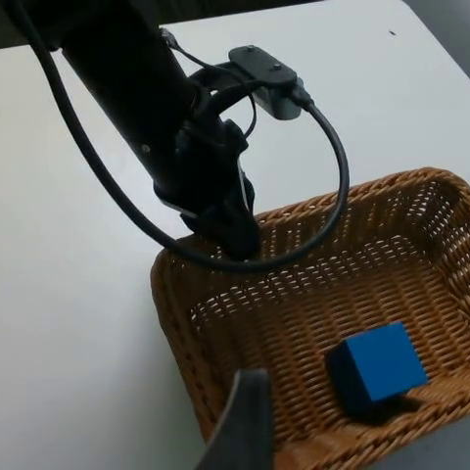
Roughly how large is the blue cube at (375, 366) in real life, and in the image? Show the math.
Actual size ≈ 7.3 cm
Endpoints: (333, 387), (415, 348)
Size in the image = √((415 − 333)² + (387 − 348)²) = 91 px
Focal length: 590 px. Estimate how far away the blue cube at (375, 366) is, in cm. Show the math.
Depth = focal length × actual size / size in the image = 590 × 7.3 / 91 = 47.3 cm
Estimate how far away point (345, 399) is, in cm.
47.5
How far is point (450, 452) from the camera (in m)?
0.480
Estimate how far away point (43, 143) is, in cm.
60.2
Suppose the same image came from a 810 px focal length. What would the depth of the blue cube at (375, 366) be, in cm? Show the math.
Depth = focal length × actual size / size in the image = 810 × 7.3 / 91 = 65.0 cm
